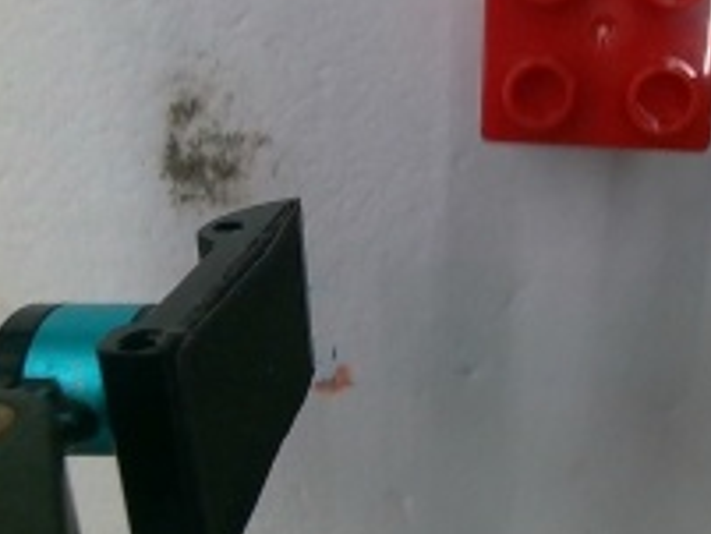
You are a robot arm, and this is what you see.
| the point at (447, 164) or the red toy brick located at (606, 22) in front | red toy brick located at (606, 22) |
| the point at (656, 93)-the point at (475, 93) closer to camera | point at (656, 93) |
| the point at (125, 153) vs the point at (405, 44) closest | point at (405, 44) |
